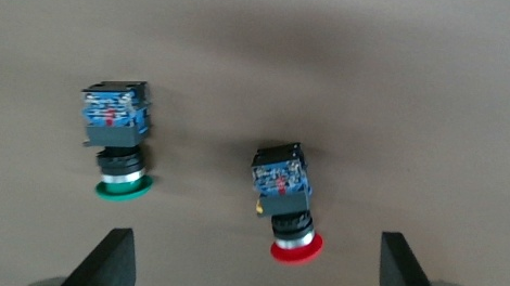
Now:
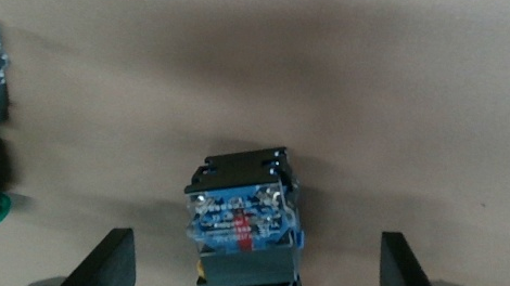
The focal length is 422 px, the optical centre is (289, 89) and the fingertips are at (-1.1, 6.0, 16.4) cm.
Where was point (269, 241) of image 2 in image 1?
[294, 189]
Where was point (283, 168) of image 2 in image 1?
[299, 153]
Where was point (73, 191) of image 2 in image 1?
[183, 171]
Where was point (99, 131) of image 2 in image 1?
[198, 138]
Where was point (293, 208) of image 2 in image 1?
[305, 173]
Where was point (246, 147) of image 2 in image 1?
[279, 143]
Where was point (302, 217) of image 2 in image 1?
[310, 177]
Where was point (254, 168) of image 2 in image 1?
[284, 154]
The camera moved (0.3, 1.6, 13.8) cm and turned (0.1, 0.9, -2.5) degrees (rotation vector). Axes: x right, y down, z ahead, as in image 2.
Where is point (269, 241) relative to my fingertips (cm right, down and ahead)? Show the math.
In image 1: (294, 189)
Lens distortion: small
With the camera's turn undone = (294, 189) rotated by (-0.1, -0.9, 2.5) degrees = (283, 190)
Disparity in y = 190 - 241 = -51 px
Pixels from centre = 190 - 89 = 101 px
Depth = (focal length * move down - pixels from centre * move ahead) / disparity = (422 * 1.6 - 101 * 13.8) / (-51) = (675.2 - 1393.8) / (-51) = -718.6 / (-51) = 14.1 cm
Right of the camera = (x - centre x) * depth / focal length = (269 - 289) * 14.1 / 422 = -0.7 cm
Down from the camera = (y - centre y) * depth / focal length = (241 - 89) * 14.1 / 422 = 5.1 cm
From the fingertips = (right, down, depth) - fingertips = (-0.7, 5.1, 14.1) - (-1.1, 6.0, 16.4) = (0.4, -0.9, -2.3) cm
Between the fingers? maybe
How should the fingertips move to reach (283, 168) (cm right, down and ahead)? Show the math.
In image 1: (299, 153)
Lens distortion: small
With the camera's turn undone = (299, 153) rotated by (-0.1, -0.9, 2.5) degrees = (290, 154)
Disparity in y = 154 - 168 = -14 px
Pixels from centre = 154 - 89 = 65 px
Depth = (focal length * move down - pixels from centre * move ahead) / disparity = (422 * 1.6 - 65 * 13.8) / (-14) = (675.2 - 897) / (-14) = -221.8 / (-14) = 15.8 cm
Right of the camera = (x - centre x) * depth / focal length = (283 - 289) * 15.8 / 422 = -0.2 cm
Down from the camera = (y - centre y) * depth / focal length = (168 - 89) * 15.8 / 422 = 3.0 cm
From the fingertips = (right, down, depth) - fingertips = (-0.2, 3.0, 15.8) - (-1.1, 6.0, 16.4) = (0.9, -3.0, -0.6) cm
Between the fingers? no
